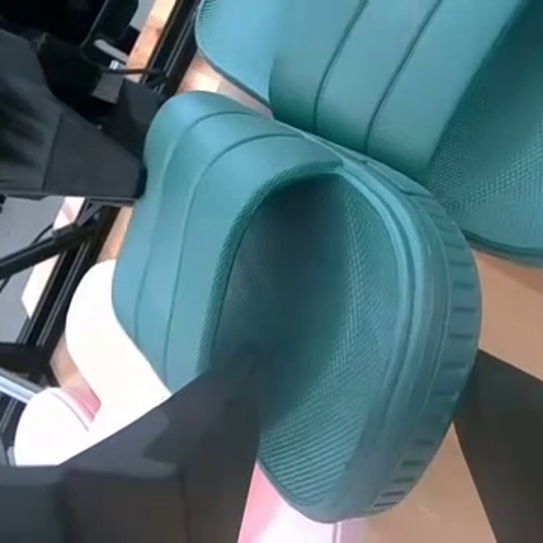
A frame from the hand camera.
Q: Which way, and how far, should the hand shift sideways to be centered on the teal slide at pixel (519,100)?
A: Just about 57 millimetres right.
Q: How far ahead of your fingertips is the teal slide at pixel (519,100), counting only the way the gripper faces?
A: Close to 75 millimetres.
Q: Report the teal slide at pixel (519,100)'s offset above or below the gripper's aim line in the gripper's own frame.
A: Go 54 millimetres up.
